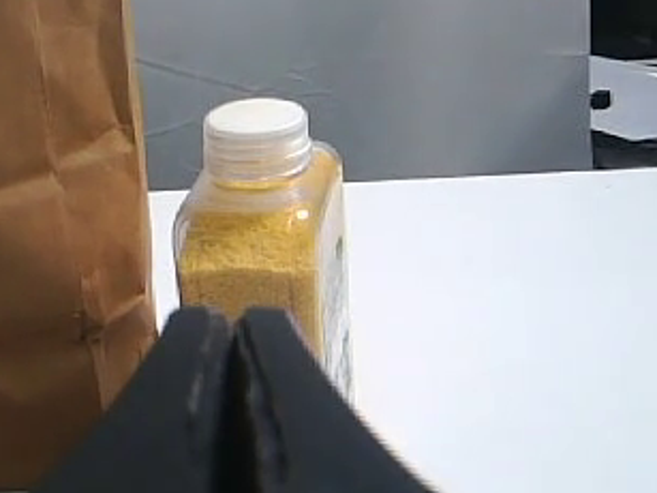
- Estimate depth: the point at x=358, y=395. (Unit: cm)
- about 51.6 cm
- How far back from the lens is the point at x=39, y=140, in cm?
- about 41.1 cm
- what depth is the point at x=223, y=352 at
(Unit: cm)
- about 10.5 cm
- please estimate depth for the point at x=431, y=419
(Unit: cm)
- about 49.8 cm
- please estimate depth for the point at x=465, y=479
(Unit: cm)
- about 46.3 cm
- What is the Euclidean distance between the point at x=636, y=305 and the point at x=127, y=361, in cm?
- about 27.2 cm
- What depth does the camera see the point at x=636, y=305 at, in cm?
- about 57.9 cm
